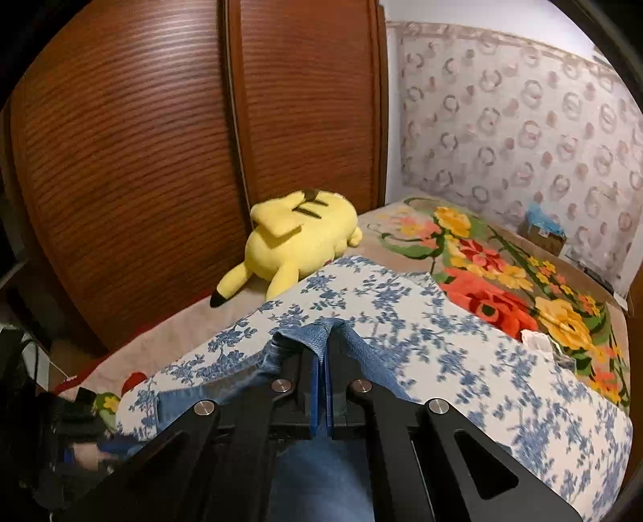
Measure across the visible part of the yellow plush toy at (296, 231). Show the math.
Physical span ≈ 47.7 cm
Opposite edges: (220, 280), (346, 199)
Apparent span = √((346 − 220)² + (280 − 199)²) = 150 px
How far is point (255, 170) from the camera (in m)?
0.675
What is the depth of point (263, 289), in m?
0.729
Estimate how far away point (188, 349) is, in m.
0.573
